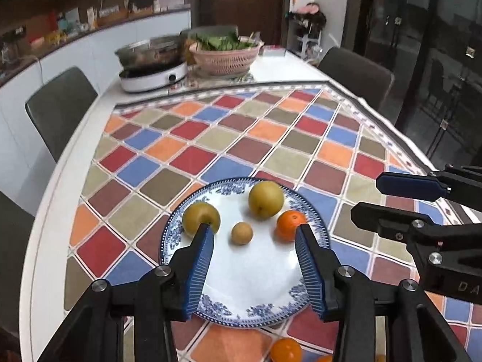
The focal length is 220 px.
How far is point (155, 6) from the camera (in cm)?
138.8
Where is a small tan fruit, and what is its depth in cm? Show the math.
Position in the image: (241, 233)
Edge pixels: (230, 233), (252, 233)
Span in pixels = 252 - 230 = 22 px
Actual span ≈ 2.8 cm
Distance = focal length × actual span / span in pixels = 220 × 2.8 / 22 = 28.0 cm
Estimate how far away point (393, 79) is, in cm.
59.3
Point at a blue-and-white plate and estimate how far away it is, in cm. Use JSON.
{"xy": [257, 293], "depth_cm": 23.2}
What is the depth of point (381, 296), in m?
0.068
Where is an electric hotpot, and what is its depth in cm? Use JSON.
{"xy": [154, 70], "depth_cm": 61.2}
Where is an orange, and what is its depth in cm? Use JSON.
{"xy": [290, 225], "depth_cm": 27.0}
